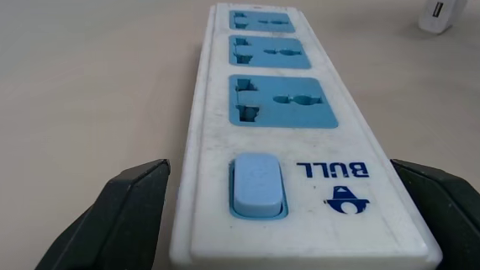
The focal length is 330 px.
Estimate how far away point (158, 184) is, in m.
0.093
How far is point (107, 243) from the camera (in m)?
0.062
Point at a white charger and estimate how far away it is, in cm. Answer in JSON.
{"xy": [444, 7], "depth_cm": 25.9}
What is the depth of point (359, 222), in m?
0.072
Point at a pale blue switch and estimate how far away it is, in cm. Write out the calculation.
Location: (256, 186)
Edges: (234, 185), (282, 185)
Size in the image = 282 - 234 = 48 px
True size: about 1.1 cm
Depth = focal length * true size / size in the image = 330 * 1.1 / 48 = 7.6 cm
